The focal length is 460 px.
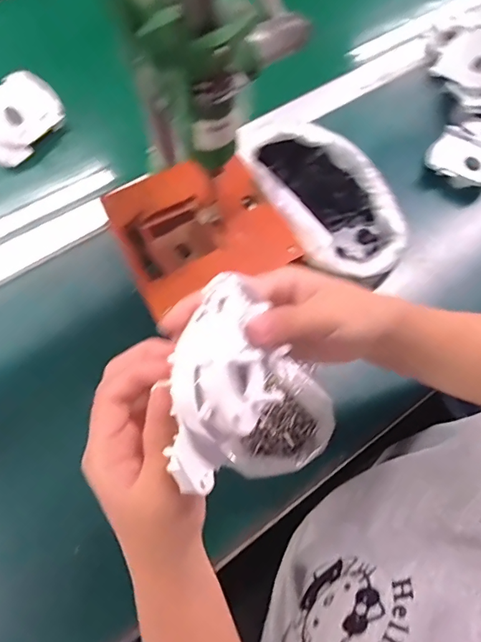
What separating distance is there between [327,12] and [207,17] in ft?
4.598

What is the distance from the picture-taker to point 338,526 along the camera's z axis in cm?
39.4

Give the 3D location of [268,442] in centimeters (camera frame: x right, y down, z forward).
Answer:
(2.4, 10.1, 38.7)

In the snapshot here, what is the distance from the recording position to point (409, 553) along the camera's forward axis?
0.975 ft

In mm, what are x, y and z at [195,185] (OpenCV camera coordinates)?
(-43, -132, 441)

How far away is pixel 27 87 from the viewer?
0.535 m

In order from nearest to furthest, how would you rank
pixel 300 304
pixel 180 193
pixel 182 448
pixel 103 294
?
pixel 182 448 < pixel 300 304 < pixel 180 193 < pixel 103 294

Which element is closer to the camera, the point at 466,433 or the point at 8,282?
the point at 466,433

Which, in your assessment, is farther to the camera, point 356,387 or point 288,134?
point 288,134

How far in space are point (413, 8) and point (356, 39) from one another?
20.9 centimetres

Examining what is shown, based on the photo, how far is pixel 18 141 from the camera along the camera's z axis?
1.760 ft

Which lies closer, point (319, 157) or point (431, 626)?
point (431, 626)

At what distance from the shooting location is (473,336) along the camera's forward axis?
1.158 feet

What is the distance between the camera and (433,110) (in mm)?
570

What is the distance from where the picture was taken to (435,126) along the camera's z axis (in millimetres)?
569

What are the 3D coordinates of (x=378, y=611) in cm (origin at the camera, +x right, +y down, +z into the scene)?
(7.8, 16.2, 26.1)

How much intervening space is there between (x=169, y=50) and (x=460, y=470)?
0.333 metres

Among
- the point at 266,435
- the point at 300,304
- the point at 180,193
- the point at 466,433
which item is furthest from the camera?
the point at 180,193

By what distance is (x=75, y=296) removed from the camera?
48.6cm

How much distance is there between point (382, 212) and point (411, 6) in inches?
46.29

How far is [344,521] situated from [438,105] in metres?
0.512

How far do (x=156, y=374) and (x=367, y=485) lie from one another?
0.264m

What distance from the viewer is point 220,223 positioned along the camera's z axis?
44.5cm
